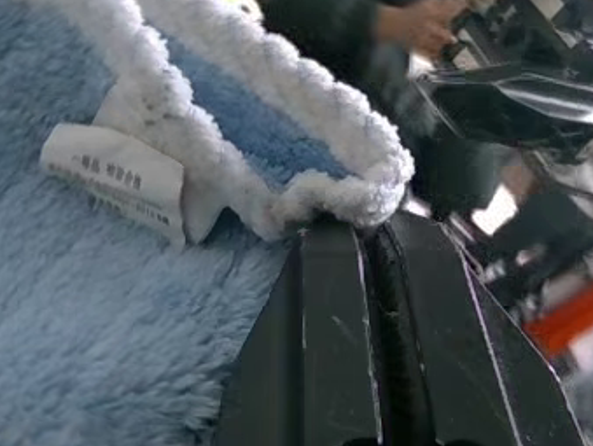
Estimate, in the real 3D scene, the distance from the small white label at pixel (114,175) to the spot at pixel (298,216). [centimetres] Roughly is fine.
3 cm
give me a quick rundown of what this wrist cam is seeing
Dark gripper fingers are at the end of a fluffy white loop, with a fuzzy blue cloth and a white printed tag filling the left side. The background on the right is blurry, with dark equipment, something orange and part of a person's hand or arm.
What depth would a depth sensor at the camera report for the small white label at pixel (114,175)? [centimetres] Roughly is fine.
10 cm
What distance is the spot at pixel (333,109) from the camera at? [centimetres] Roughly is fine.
9 cm
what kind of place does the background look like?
It looks like a cluttered indoor workspace with dark equipment, though it's blurry.
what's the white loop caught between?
The white loop is at the tips of the dark gripper fingers.
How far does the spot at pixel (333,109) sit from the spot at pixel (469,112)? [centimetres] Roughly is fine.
12 cm
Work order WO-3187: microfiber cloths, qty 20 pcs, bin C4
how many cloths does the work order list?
20 pcs
